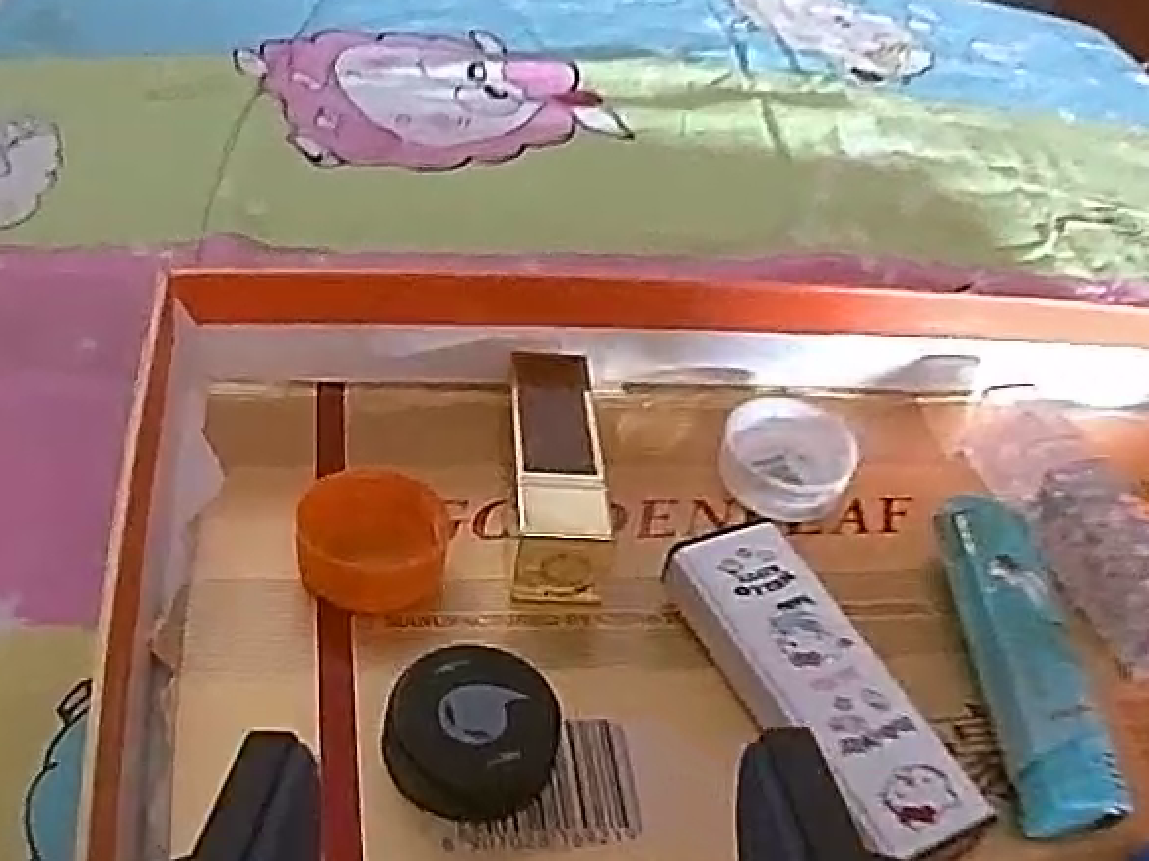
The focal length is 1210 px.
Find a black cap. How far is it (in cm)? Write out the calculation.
Position in the image: (468, 712)
Edges: (471, 645), (471, 822)
Span in pixels = 822 - 645 = 177 px
True span ≈ 3.0 cm
Depth = focal length · true span / span in pixels = 1210 · 3.0 / 177 = 20.5 cm
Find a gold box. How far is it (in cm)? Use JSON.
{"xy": [566, 527], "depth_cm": 22.8}
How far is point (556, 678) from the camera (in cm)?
22.1
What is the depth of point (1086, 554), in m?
0.249
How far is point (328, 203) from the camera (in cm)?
34.1
